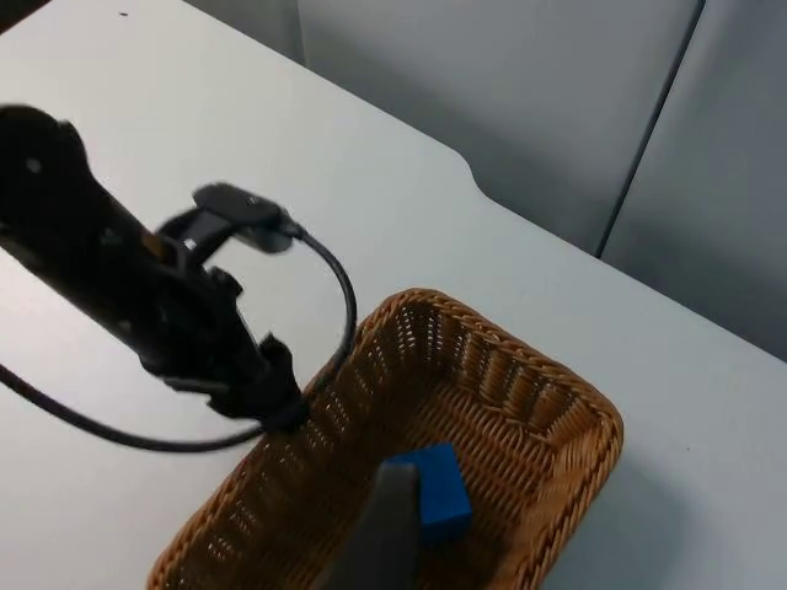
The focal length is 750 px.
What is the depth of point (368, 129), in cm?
72.2
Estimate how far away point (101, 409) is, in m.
0.572
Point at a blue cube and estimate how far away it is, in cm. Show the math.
Pixel: (446, 510)
Edge pixels: (418, 449), (448, 539)
Size in the image = √((448 - 418)² + (539 - 449)²) = 95 px
Actual size ≈ 6.4 cm
Distance from the camera = focal length × actual size / size in the image = 750 × 6.4 / 95 = 50.5 cm
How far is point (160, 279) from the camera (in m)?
0.374
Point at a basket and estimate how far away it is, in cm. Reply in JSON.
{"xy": [433, 374], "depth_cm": 57.8}
